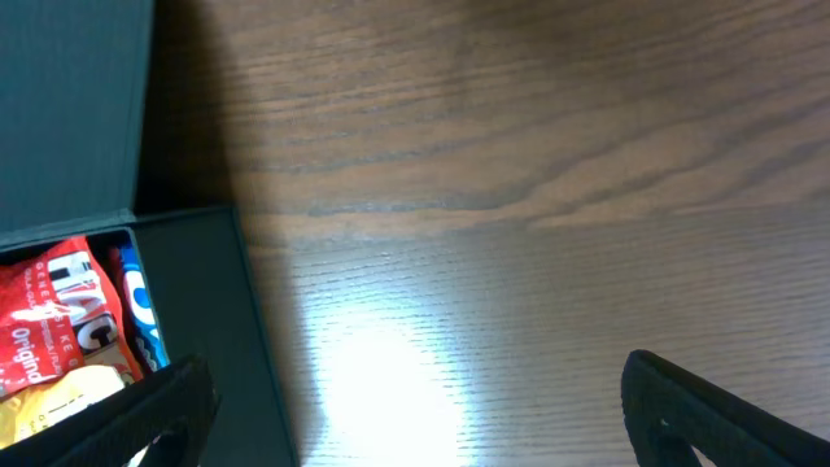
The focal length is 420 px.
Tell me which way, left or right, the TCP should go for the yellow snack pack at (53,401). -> left
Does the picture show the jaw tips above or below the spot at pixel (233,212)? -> Below
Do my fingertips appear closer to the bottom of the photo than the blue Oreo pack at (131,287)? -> Yes
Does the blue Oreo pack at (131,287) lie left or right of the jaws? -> left
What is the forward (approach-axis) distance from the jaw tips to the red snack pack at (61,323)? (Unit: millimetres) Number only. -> 102
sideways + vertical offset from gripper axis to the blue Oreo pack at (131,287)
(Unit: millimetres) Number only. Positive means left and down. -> (144, 44)
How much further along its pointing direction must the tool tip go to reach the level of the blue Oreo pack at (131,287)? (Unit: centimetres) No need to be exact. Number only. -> 11
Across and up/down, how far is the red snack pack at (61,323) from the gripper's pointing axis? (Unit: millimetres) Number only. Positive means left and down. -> (180, 61)
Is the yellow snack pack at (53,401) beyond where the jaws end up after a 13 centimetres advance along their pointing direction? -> No
